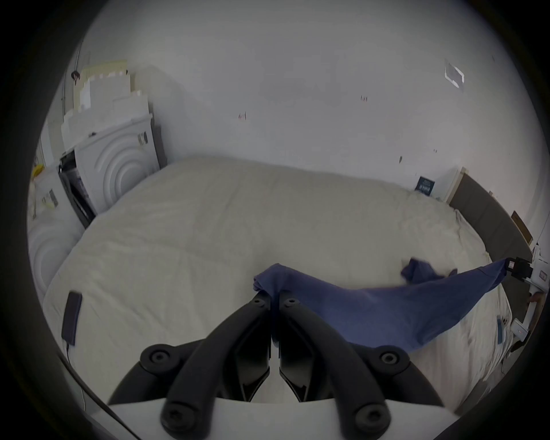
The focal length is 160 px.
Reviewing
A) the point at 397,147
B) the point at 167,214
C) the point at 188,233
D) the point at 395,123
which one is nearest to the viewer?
the point at 188,233

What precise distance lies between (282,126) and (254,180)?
37.2 cm

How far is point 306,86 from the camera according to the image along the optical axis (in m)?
0.64

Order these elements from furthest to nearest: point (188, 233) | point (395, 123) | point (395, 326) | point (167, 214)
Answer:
point (395, 123), point (167, 214), point (188, 233), point (395, 326)

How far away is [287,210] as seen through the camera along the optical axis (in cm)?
54.4

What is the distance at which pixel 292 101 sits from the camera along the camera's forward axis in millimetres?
699

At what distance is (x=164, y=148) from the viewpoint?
943 millimetres

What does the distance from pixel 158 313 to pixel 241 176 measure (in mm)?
627

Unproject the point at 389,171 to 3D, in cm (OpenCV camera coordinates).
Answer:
(72.5, -31.5, 84.0)

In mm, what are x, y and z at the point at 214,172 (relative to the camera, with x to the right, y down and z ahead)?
(-293, -231, 733)

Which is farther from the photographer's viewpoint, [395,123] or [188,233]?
[395,123]

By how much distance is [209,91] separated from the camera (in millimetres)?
690

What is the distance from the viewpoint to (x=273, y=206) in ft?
1.81

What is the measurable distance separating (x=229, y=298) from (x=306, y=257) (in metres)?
0.21

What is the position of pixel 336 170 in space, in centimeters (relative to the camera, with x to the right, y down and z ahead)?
(36.7, -29.9, 90.7)

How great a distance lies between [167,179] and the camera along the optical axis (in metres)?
0.66

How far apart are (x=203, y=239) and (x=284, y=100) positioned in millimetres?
779

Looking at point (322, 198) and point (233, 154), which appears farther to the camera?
point (233, 154)

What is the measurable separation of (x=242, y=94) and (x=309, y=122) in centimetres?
40.3

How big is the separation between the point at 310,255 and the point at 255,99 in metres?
0.83

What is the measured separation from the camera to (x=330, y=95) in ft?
2.12

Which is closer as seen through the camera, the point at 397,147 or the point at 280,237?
the point at 280,237

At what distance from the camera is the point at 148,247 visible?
36.0 cm
